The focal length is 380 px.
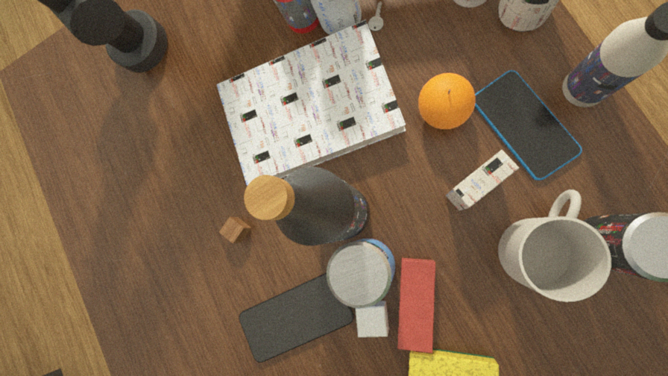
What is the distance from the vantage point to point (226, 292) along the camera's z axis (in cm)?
56.6

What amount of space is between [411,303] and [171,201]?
398 mm

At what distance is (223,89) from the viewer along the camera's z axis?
1.847ft

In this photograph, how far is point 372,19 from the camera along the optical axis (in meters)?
0.558

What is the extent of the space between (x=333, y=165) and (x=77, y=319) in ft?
5.301

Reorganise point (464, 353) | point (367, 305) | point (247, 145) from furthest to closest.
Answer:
point (247, 145)
point (464, 353)
point (367, 305)

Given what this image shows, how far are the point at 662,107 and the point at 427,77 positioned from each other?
117.8 centimetres

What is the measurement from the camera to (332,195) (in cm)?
33.3

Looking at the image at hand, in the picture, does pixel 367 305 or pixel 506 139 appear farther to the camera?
pixel 506 139

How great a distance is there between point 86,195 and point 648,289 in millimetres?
828

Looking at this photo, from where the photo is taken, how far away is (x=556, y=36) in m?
0.508

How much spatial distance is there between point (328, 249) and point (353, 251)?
12.2 centimetres

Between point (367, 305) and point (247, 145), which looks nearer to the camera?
point (367, 305)

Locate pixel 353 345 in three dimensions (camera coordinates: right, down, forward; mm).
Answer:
(27, 218, 521)

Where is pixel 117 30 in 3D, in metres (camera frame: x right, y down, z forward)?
(-0.311, -0.225, 0.539)

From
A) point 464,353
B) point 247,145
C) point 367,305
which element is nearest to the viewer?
point 367,305

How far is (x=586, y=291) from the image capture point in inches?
15.50

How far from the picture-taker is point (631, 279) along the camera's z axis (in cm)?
46.3

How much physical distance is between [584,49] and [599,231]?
25.0 cm

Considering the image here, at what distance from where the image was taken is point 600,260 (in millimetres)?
400

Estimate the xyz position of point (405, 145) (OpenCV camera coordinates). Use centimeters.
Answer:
(10.1, -6.0, 53.4)

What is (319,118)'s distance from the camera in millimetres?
528
